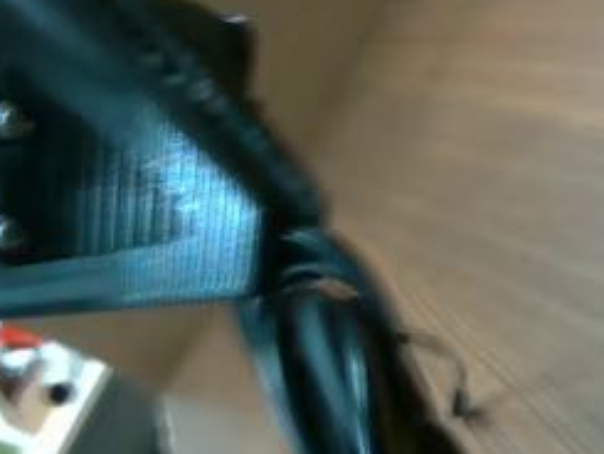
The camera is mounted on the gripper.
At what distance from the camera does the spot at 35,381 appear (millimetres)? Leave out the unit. 2081
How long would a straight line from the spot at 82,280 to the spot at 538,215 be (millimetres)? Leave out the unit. 314
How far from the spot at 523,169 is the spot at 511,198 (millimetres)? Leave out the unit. 20
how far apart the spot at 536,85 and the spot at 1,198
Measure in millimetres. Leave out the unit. 392
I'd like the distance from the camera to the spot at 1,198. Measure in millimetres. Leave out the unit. 152
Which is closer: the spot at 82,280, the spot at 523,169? spot at 82,280
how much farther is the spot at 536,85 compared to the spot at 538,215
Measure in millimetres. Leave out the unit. 71
